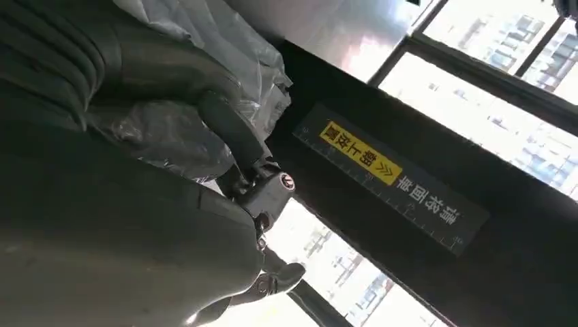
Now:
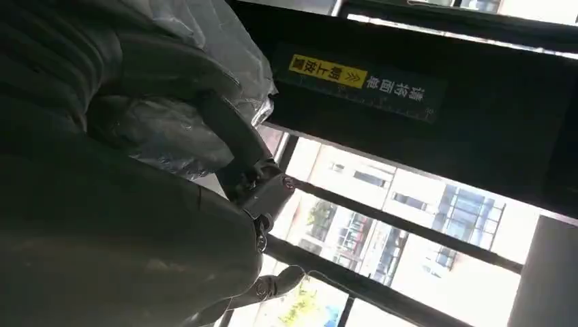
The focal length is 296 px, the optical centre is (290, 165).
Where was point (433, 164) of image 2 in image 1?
[443, 302]
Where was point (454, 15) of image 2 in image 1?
[510, 83]
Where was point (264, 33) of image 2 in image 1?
[306, 87]
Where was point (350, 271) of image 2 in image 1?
[326, 302]
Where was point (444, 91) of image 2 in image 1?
[482, 224]
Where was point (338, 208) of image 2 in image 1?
[332, 236]
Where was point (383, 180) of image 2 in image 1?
hidden
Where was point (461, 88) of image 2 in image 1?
[502, 228]
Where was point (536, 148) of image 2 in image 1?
out of view
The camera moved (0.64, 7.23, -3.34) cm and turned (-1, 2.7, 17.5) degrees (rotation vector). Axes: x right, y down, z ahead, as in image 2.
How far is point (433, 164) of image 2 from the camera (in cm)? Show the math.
In image 1: (443, 302)
Lens distortion: small
Corrected for the turn = (443, 302) rotated by (1, -2.7, -17.5) degrees = (457, 244)
Disparity in y = 244 - 164 = 80 px
Pixels from centre = 244 - 165 = 79 px
Depth = (focal length * move down - pixels from centre * move ahead) / disparity = (296 * 7.23 - 79 * (-3.34)) / 80 = (2140.08 - (-263.86)) / 80 = 2403.94 / 80 = 30.0 cm
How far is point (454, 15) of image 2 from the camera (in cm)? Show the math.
In image 1: (510, 83)
Lens distortion: small
Corrected for the turn = (510, 83) rotated by (1, -2.7, -17.5) degrees = (456, 21)
Disparity in y = 21 - 15 = 6 px, too small to triangulate
Estimated depth ~ 258.4 cm
